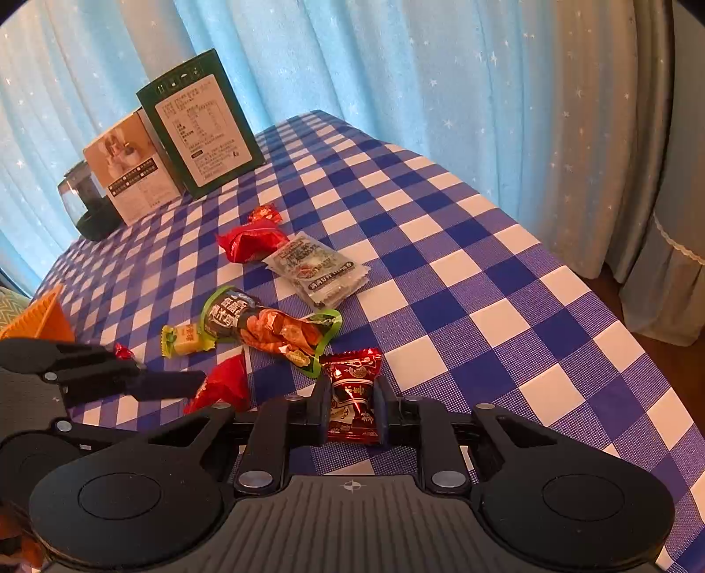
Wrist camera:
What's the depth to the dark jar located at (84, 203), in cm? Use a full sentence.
The estimated depth of the dark jar located at (84, 203) from the camera is 49.9 cm.
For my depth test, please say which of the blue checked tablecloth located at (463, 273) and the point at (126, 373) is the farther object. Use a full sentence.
Of the two, the blue checked tablecloth located at (463, 273) and the point at (126, 373), the farther is the blue checked tablecloth located at (463, 273).
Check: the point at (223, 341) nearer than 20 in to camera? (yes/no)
yes
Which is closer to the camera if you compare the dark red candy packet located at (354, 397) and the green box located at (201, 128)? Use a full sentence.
Of the green box located at (201, 128) and the dark red candy packet located at (354, 397), the one nearer the lens is the dark red candy packet.
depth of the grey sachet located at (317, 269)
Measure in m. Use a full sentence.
Seen from the camera, the grey sachet located at (317, 269) lies at a depth of 0.228 m.
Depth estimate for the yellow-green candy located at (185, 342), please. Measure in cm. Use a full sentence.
The range from the camera to the yellow-green candy located at (185, 342) is 23.0 cm.
